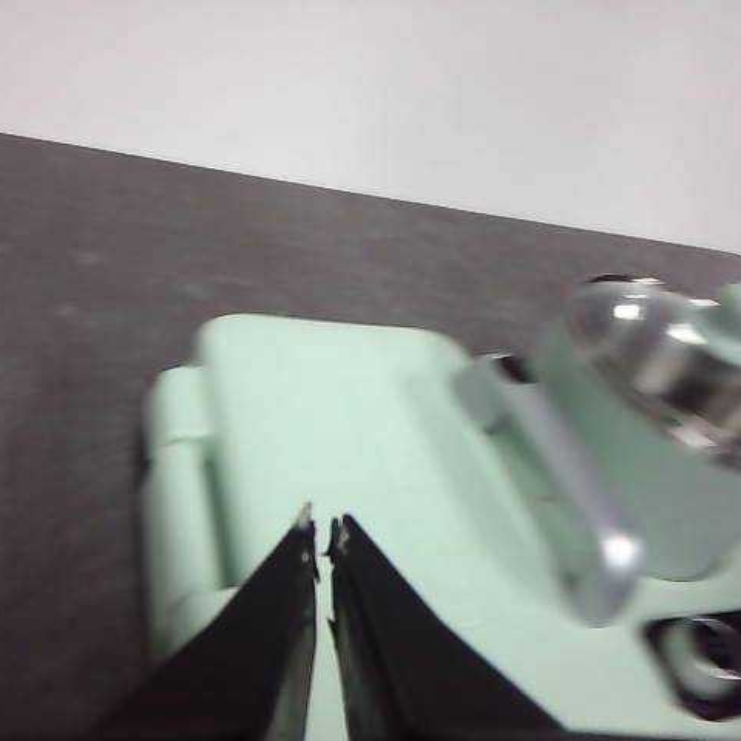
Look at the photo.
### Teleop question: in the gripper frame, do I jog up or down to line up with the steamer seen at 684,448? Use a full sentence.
In the gripper's frame, pointing straight at the steamer seen at 684,448 requires the gripper to move down.

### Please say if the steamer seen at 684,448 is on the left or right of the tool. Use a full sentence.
Relative to the end effector, the steamer seen at 684,448 falls on the right.

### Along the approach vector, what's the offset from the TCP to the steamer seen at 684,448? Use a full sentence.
In the gripper's forward direction, the gap from the tips to the steamer seen at 684,448 measures 18.8 centimeters.

